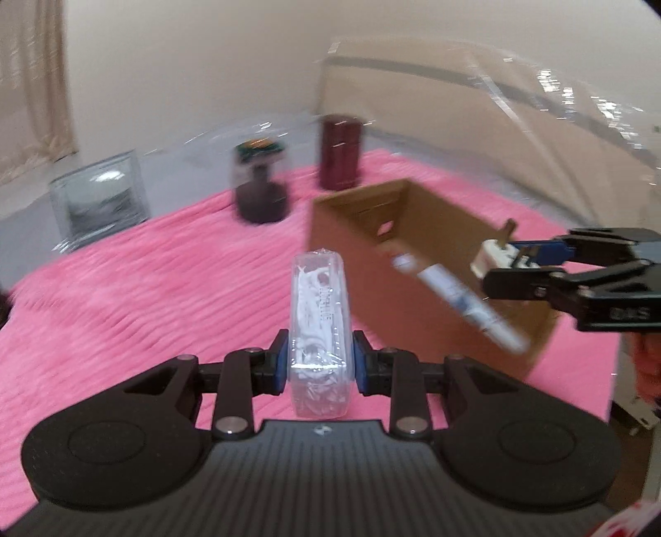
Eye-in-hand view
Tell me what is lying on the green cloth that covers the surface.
The cloth is pink, not green, and things on it include an open cardboard box.
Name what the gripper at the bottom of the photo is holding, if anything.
A clear plastic package with white contents
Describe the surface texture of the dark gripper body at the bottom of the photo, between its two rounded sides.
Fine parallel ridges
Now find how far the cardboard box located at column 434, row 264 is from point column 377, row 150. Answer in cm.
67 cm.
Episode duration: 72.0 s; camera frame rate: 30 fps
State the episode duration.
72.0 s
